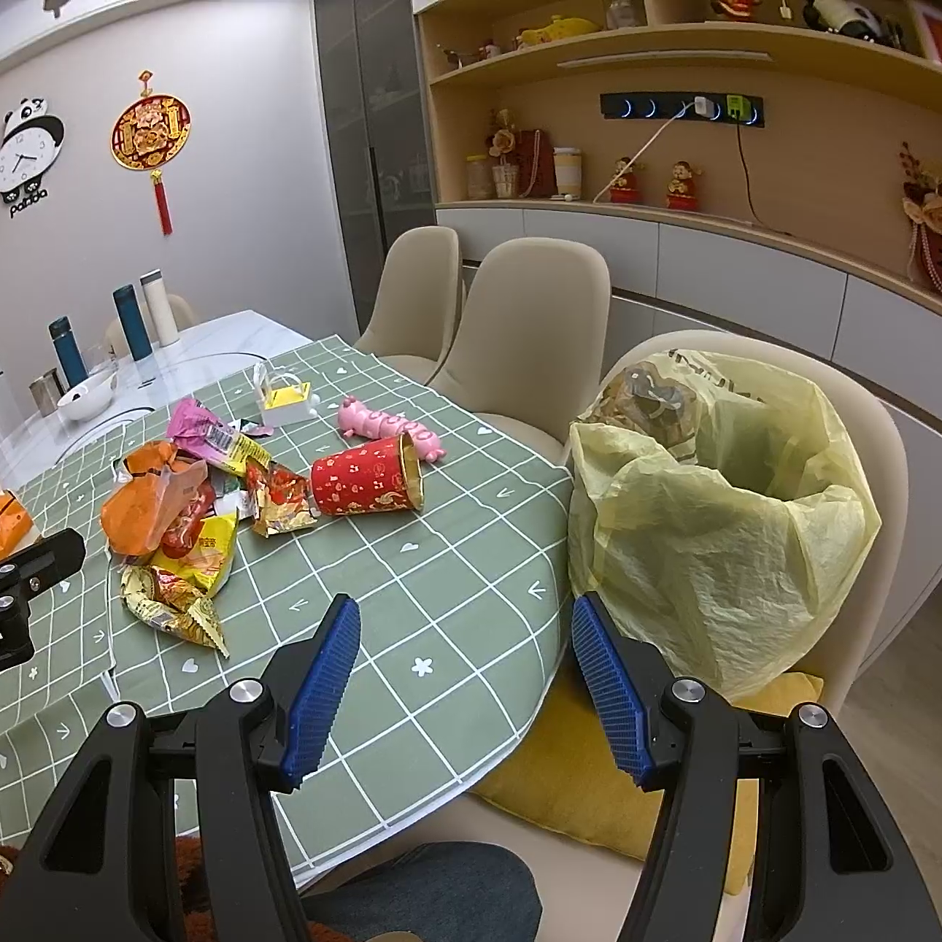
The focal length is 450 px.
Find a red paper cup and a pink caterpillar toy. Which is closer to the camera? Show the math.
Red paper cup: pixel (377, 476), depth ≈ 35.2 cm
Pink caterpillar toy: pixel (357, 419), depth ≈ 47.9 cm
Comparison: 35.2 < 47.9
Closer: red paper cup
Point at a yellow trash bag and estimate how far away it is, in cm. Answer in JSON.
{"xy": [726, 522], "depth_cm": 23.4}
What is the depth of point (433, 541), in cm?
35.8
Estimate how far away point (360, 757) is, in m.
0.226
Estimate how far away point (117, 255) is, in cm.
131.4
